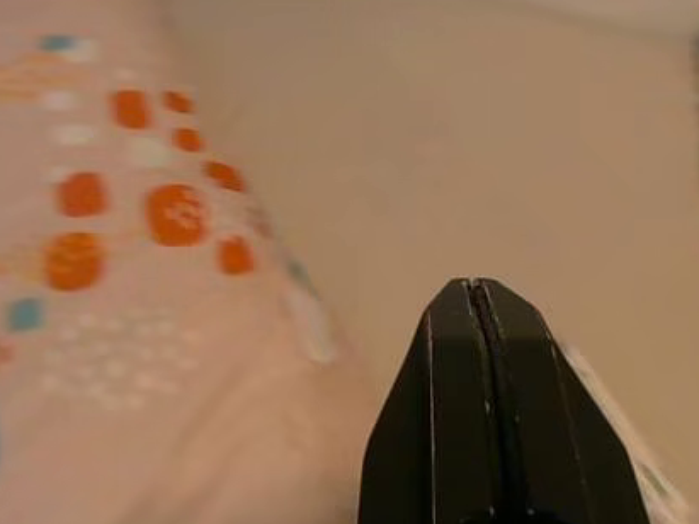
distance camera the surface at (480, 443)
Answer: 73 mm
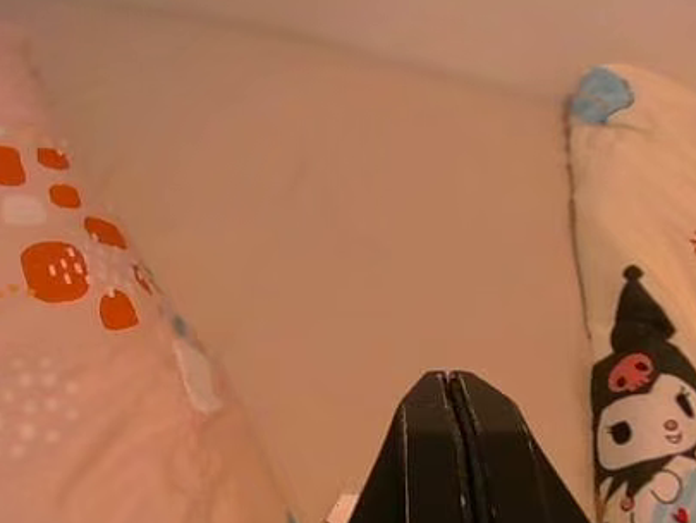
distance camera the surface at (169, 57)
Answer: 865 mm
